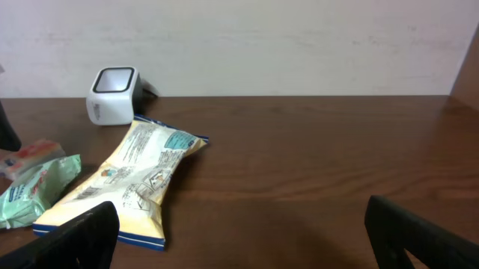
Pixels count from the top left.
* **the snack bag @ <129, 182> offset from fingertips along pointing direction:** 16.3 centimeters
* **fingertip-to-small teal packet distance:** 29.7 centimeters
* **lateral correction for the snack bag @ <129, 182>:** left
